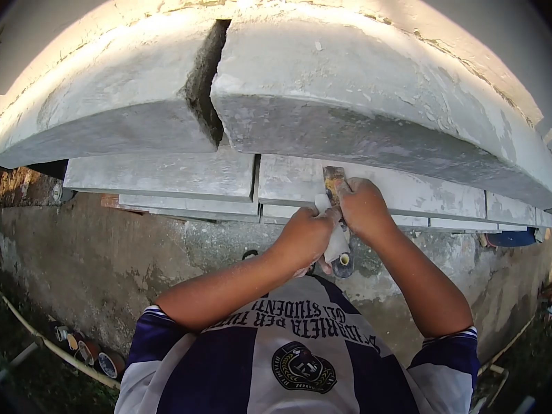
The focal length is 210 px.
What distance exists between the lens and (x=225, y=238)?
1.41m

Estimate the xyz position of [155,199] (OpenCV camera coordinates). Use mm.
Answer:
(-405, -26, 632)

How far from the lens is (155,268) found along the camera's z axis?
4.633ft

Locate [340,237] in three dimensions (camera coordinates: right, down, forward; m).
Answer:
(0.083, 0.039, 0.262)

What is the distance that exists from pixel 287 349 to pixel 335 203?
0.22m

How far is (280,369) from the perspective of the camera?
17.5 centimetres

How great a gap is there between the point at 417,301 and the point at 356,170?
9.68 inches

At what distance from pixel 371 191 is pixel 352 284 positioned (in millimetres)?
1327

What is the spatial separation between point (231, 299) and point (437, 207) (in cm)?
43.5

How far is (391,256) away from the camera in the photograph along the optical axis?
241mm

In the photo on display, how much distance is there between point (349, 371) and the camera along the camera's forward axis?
0.552 ft

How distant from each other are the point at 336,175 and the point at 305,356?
11.06 inches

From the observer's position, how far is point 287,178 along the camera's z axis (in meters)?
0.36

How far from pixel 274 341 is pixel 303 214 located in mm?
164

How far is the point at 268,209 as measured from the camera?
634mm

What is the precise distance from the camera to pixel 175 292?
280mm

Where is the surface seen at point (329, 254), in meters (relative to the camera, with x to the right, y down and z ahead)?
(0.066, 0.059, 0.255)

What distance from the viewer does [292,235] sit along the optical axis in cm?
26.0
